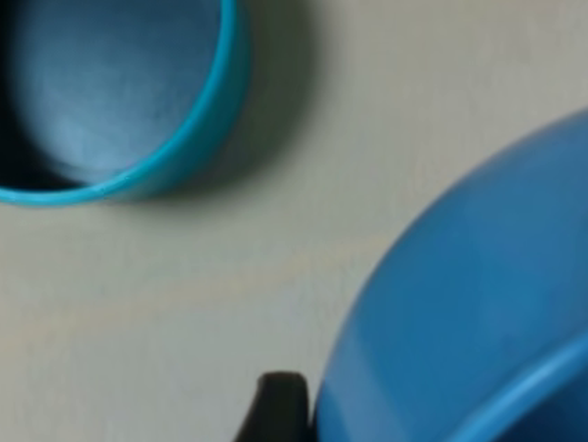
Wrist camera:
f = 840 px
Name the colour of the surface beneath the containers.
Pale greyish beige
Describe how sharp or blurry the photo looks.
The photo is soft and somewhat blurry, with little fine detail visible.
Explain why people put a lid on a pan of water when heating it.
A lid traps heat and steam, so the water comes to the boil faster.
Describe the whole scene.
Two rounded, open containers in shades of blue sit on a pale surface, one in the upper left and one in the lower right, both cut off by the frame. A small dark shape, probably part of the gripper, pokes in at the bottom edge.
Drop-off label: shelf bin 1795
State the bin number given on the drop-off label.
The drop-off label gives bin number 1795.
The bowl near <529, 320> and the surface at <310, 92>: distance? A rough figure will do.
approximately 24cm
